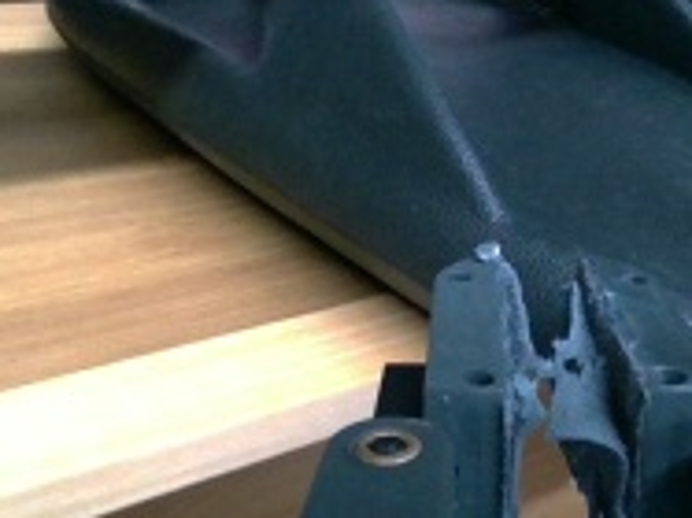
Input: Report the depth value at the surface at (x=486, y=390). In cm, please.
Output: 7.5
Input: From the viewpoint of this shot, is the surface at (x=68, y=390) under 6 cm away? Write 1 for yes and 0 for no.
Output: 0
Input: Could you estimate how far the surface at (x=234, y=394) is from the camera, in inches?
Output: 4.9
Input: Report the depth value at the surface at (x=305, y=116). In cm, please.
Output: 15.4
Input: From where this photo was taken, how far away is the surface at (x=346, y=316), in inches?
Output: 5.2
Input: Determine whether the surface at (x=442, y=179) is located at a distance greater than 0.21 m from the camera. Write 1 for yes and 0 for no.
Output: 0
